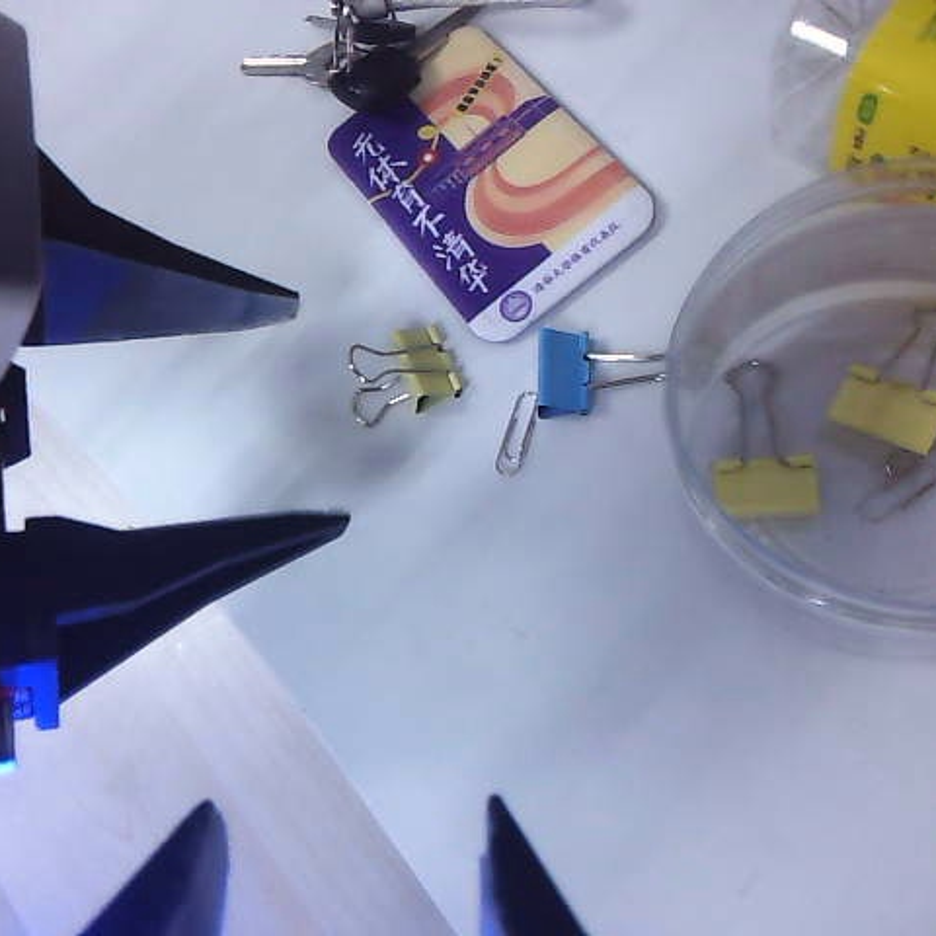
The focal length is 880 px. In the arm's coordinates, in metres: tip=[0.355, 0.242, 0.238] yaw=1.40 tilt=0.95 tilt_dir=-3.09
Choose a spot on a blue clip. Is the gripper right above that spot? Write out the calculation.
Blue clip: at (568, 359)
Going straight down, the gripper lands at: (583, 814)
Offset right in the image ≈ 0.002 m
Offset up in the image ≈ 0.126 m
Image right, in the arm's axes = (cos(yaw), sin(yaw)) = (cos(1.40), sin(1.40)) = (0.170, 0.985)
Image up, in the arm's axes = (-sin(yaw), cos(yaw)) = (-0.985, 0.170)
Move = offset right × image right + offset up × image up = 0.002 × (0.170, 0.985) + 0.126 × (-0.985, 0.170) = (-0.124, 0.023) m
Target = tip + move = (0.355, 0.242) + (-0.124, 0.023) = (0.231, 0.265) m
Distance to move = √((-0.124)² + 0.023²) = 0.126 m
Lined up (within 0.02 m)? 0.126 ≥ 0.02, so no
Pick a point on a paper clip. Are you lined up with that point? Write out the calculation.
Paper clip: at (779, 486)
Going straight down, the gripper lands at: (583, 814)
Offset right in the image ≈ 0.056 m
Offset up in the image ≈ 0.081 m
Image right, in the arm's axes = (cos(yaw), sin(yaw)) = (cos(1.40), sin(1.40)) = (0.170, 0.985)
Image up, in the arm's axes = (-sin(yaw), cos(yaw)) = (-0.985, 0.170)
Move = offset right × image right + offset up × image up = 0.056 × (0.170, 0.985) + 0.081 × (-0.985, 0.170) = (-0.070, 0.069) m
Target = tip + move = (0.355, 0.242) + (-0.070, 0.069) = (0.285, 0.311) m
Distance to move = √((-0.070)² + 0.069²) = 0.098 m
Lined up (within 0.02 m)? 0.098 ≥ 0.02, so no
